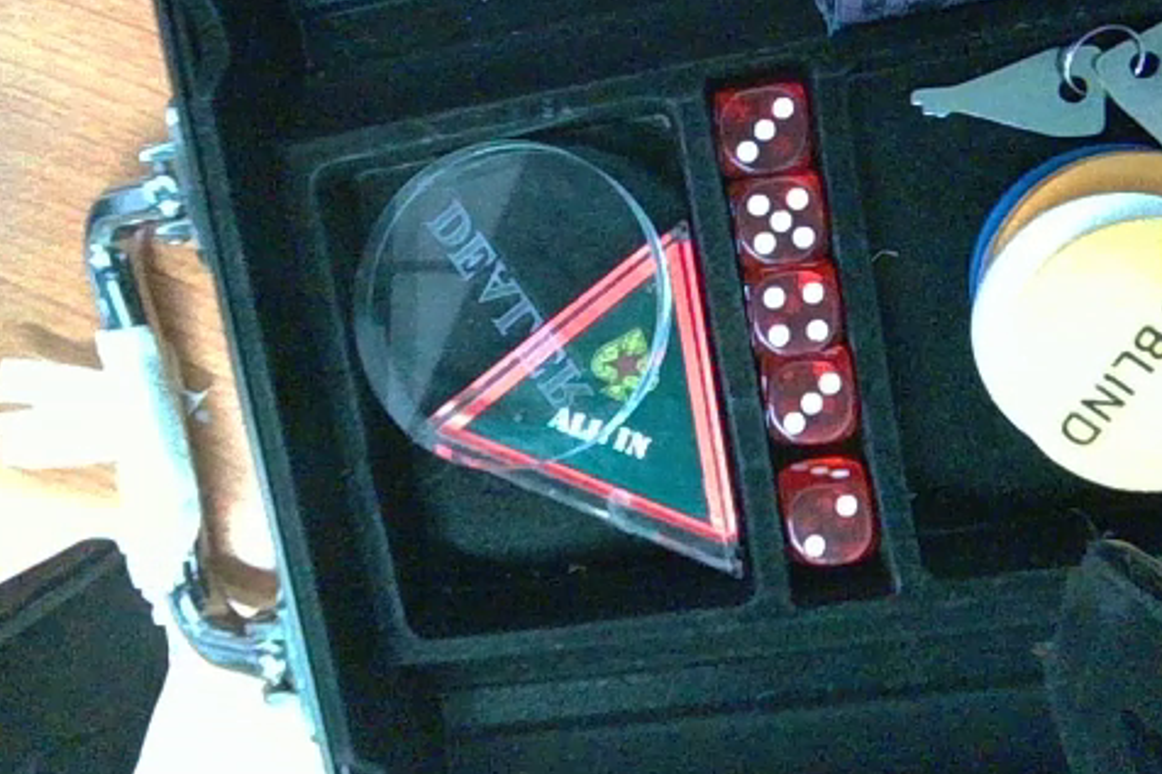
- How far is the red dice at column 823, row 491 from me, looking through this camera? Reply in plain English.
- Approximately 17 centimeters.
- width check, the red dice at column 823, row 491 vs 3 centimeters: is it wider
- no
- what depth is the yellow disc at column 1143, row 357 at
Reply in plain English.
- I'd estimate 16 centimeters.
